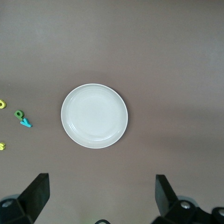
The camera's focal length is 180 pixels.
So if I just push forward from here, do I pass within 3 centimetres of the beige plate at column 94, row 116? Reply YES or NO.
=> NO
What advance is still needed to bring the fingertips level with the beige plate at column 94, row 116 in cm? A rough figure will do. Reply in plain English.
=> Around 39 centimetres forward.
